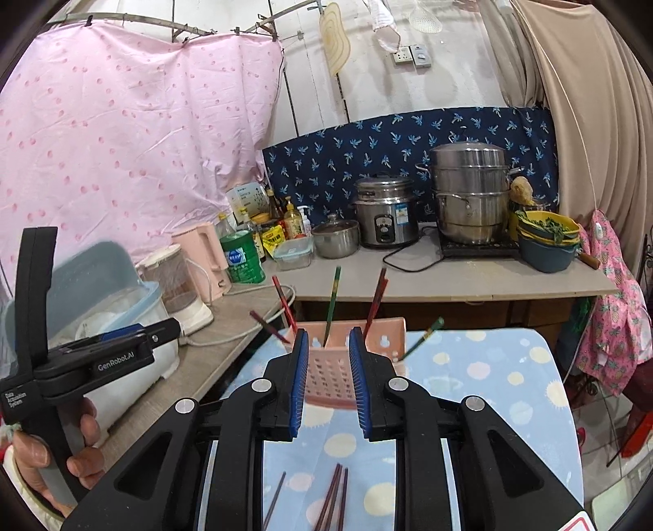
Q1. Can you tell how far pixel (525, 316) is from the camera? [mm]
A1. 656 millimeters

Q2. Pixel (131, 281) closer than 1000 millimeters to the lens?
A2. yep

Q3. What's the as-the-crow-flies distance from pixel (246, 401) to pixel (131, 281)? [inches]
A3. 25.1 inches

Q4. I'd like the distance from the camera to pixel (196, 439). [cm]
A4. 5.7 centimeters

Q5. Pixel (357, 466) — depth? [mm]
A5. 296 millimeters

